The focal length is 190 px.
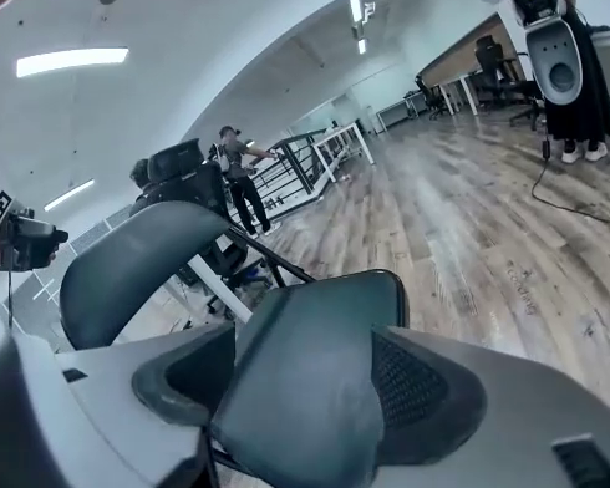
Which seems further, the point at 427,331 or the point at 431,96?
the point at 431,96

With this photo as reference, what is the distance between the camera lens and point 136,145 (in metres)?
3.110

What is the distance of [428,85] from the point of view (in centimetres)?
323.5

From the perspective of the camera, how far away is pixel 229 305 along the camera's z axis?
881 mm

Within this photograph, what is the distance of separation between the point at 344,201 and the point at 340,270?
1.175m

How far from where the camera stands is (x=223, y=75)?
77.26 inches

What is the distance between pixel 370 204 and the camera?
64.18 inches

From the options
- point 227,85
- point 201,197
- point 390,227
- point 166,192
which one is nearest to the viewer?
point 166,192

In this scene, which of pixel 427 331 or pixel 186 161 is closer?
pixel 427 331

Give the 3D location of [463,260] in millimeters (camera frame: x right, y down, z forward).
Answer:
(688, 83, 674)

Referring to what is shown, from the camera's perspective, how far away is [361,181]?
234.2 centimetres

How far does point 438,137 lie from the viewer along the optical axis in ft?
7.091

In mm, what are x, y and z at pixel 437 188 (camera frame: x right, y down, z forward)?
(1007, -407, 1212)

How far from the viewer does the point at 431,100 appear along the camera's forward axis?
3.222 metres

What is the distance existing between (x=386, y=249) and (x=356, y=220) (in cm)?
54.1

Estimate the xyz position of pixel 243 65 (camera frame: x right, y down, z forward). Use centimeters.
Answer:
(-83.4, -239.8, 183.0)

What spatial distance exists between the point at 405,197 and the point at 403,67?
5.442 metres

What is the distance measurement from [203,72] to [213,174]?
2533 millimetres

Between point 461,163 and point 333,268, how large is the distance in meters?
1.464

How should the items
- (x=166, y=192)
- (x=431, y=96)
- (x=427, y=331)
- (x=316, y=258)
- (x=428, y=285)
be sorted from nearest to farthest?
(x=427, y=331) → (x=428, y=285) → (x=166, y=192) → (x=316, y=258) → (x=431, y=96)

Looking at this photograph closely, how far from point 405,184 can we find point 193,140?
169.7 cm

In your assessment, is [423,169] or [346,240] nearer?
[346,240]

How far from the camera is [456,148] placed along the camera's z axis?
1565mm
